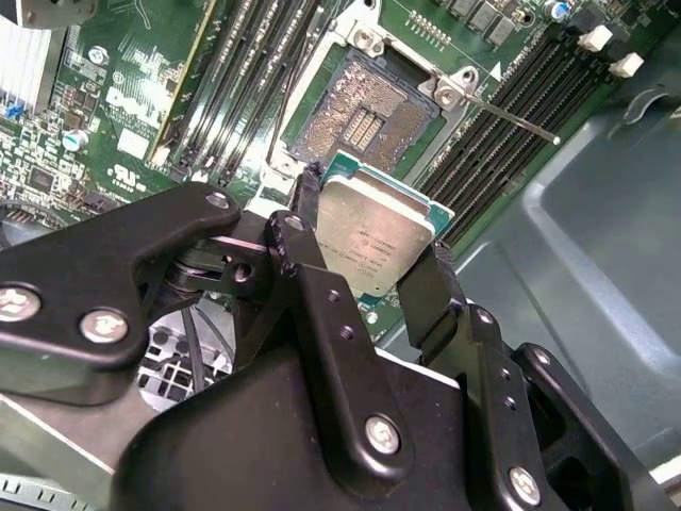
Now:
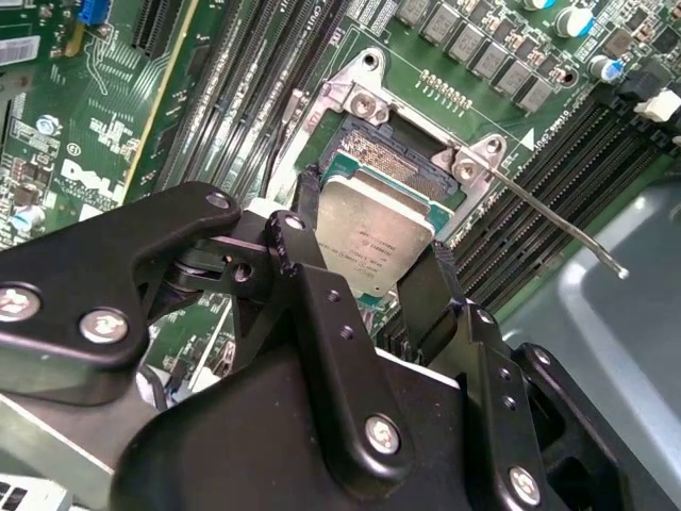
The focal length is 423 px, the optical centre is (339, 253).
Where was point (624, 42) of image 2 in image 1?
out of view
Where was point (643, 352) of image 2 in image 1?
[583, 236]
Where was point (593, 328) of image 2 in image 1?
[548, 227]
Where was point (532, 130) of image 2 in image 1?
[499, 63]
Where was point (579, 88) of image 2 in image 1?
[535, 27]
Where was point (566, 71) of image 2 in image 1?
[525, 13]
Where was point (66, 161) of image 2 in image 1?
[111, 88]
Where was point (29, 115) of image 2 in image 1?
[82, 46]
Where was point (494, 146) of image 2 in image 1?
[468, 77]
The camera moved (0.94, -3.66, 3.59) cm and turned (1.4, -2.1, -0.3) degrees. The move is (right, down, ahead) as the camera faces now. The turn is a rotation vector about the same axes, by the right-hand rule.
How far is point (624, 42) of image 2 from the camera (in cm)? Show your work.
Same point in image 1: out of view, so can't triangulate
Estimated depth: about 13.8 cm
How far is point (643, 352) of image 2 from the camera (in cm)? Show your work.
Same point in image 1: (583, 236)
Lens distortion: small
Corrected for the turn = (583, 236) rotated by (-1.4, 2.1, 0.3) degrees = (604, 247)
Parallax in y = 247 - 352 = -105 px
Pixels from centre = 247 - 253 = -6 px
Depth = (focal length * move down - pixels from centre * move ahead) / parallax = (423 * (-3.66) - (-6) * 3.59) / (-105) = (-1548.18 - (-21.54)) / (-105) = -1526.64 / (-105) = 14.5 cm
